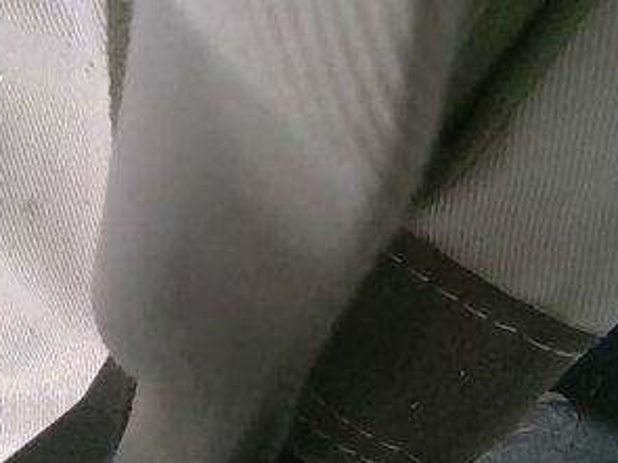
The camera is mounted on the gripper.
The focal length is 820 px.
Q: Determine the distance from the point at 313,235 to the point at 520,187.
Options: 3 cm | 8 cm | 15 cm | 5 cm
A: 5 cm
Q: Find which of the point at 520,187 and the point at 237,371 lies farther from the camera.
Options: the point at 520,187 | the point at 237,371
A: the point at 520,187
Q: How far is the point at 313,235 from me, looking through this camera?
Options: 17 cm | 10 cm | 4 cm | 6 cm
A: 6 cm
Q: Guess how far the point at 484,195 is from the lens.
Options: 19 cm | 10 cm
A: 10 cm
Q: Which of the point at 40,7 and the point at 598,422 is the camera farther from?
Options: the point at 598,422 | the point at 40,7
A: the point at 598,422
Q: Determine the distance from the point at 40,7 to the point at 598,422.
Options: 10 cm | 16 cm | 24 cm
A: 10 cm
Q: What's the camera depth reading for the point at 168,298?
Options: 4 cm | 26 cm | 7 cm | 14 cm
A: 7 cm
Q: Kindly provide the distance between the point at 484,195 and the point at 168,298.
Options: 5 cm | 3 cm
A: 5 cm
